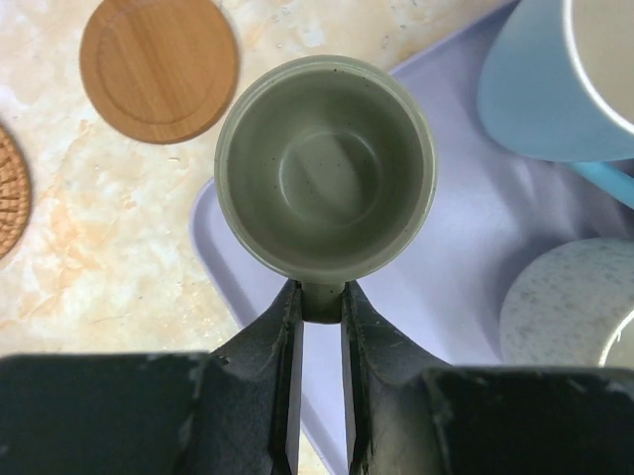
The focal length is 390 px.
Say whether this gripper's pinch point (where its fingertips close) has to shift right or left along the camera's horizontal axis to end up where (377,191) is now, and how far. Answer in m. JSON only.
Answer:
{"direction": "right", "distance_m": 0.018}

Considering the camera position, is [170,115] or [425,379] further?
[170,115]

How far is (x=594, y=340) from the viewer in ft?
0.46

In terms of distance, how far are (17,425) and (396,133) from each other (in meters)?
0.11

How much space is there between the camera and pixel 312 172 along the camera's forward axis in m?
0.13

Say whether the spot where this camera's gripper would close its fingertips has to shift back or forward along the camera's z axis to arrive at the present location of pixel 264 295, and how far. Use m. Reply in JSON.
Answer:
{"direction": "forward", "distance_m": 0.078}

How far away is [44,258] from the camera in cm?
23.3

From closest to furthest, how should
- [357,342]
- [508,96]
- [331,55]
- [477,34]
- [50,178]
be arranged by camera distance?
[357,342] → [331,55] → [508,96] → [477,34] → [50,178]

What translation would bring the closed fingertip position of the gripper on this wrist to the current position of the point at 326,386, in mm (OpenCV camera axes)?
(2, 69, 81)

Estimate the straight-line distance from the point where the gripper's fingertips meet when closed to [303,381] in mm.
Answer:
106

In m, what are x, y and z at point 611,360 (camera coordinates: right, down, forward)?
(0.106, 0.045, 0.141)

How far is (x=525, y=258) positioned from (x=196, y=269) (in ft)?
0.63

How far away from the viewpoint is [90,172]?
22.8 cm

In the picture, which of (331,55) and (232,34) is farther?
(232,34)

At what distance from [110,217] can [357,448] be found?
0.21 m

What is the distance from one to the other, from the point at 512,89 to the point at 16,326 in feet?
0.99

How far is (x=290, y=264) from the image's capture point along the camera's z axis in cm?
11.7

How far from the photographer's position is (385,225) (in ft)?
0.40

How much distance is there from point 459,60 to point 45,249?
267mm

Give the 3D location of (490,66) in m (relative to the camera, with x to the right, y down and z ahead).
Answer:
(0.079, -0.080, 0.179)

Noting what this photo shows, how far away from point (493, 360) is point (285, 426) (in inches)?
7.80

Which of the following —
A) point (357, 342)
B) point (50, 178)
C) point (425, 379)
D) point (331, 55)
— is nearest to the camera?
point (425, 379)

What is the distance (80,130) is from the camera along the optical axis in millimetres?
226

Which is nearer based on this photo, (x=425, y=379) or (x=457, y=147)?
(x=425, y=379)

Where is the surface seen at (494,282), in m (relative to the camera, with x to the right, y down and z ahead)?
(0.100, 0.026, 0.222)

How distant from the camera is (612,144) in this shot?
12.8 cm

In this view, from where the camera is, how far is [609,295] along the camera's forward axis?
0.475 ft
